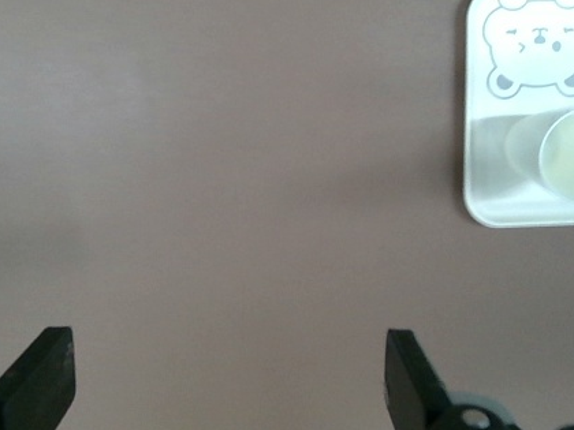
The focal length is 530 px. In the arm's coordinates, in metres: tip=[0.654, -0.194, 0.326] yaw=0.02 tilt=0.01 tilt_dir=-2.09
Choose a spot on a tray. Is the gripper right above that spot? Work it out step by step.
Tray: at (479, 152)
Going straight down, the gripper lands at: (254, 189)
Gap right in the image ≈ 0.208 m
Gap up in the image ≈ 0.033 m
Image right, in the arm's axes = (cos(yaw), sin(yaw)) = (cos(0.02), sin(0.02)) = (1.000, 0.020)
Image up, in the arm's axes = (-sin(yaw), cos(yaw)) = (-0.020, 1.000)
Move = gap right × image right + gap up × image up = 0.208 × (1.000, 0.020) + 0.033 × (-0.020, 1.000) = (0.207, 0.037) m
New position = tip + move = (0.654, -0.194) + (0.207, 0.037) = (0.861, -0.157) m
Length of the move = √(0.207² + 0.037²) = 0.210 m
Lined up (within 0.02 m)? 0.210 ≥ 0.02, so no
